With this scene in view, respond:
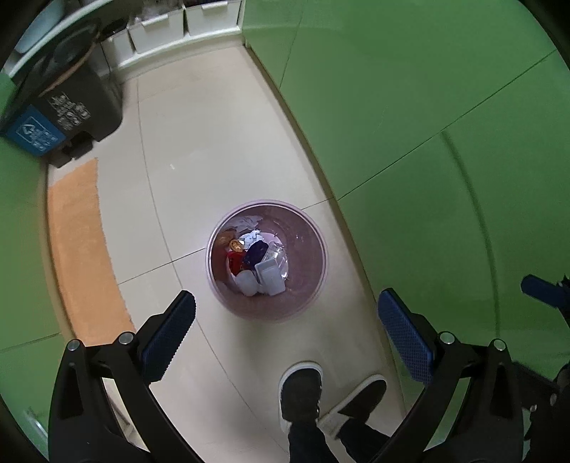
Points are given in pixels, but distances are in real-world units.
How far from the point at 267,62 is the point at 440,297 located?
0.785 meters

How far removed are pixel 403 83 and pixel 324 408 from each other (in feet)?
2.742

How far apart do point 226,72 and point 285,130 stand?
0.349 m

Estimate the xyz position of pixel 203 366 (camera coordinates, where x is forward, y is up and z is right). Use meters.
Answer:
(0.480, -0.366, -0.221)

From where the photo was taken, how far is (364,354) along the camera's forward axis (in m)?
0.574

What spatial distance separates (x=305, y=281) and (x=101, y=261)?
56.9cm

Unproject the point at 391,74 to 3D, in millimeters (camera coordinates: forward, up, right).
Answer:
(233, 229, 156)

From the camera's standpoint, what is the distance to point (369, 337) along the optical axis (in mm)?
585

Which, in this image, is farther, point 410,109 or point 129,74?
point 129,74

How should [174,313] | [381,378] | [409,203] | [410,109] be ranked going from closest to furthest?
[174,313] < [410,109] < [409,203] < [381,378]

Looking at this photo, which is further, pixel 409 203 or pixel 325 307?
pixel 325 307

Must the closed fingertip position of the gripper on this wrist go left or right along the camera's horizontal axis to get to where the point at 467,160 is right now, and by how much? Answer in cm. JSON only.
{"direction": "right", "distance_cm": 22.6}

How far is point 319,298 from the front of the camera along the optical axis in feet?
1.882

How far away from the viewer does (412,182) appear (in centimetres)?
29.7

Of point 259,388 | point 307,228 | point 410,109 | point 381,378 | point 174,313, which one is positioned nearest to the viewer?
point 174,313

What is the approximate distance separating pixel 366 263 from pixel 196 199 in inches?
18.69

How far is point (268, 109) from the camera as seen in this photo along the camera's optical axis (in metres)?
0.633

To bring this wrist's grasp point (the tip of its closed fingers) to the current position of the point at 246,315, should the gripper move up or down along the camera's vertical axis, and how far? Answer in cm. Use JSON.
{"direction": "down", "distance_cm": 10.3}

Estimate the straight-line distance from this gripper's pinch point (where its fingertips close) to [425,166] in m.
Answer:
0.273

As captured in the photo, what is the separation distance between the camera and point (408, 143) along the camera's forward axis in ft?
0.895

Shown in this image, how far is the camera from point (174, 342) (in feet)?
0.259

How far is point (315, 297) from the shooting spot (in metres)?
0.362

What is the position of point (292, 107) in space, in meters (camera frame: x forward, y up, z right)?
(0.558, 0.356, 0.020)

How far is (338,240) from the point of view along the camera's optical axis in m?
0.610

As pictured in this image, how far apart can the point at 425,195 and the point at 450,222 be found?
56 mm

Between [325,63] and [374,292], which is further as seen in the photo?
[374,292]

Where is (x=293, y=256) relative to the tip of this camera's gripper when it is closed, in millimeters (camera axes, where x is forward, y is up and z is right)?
(384, -25, 18)
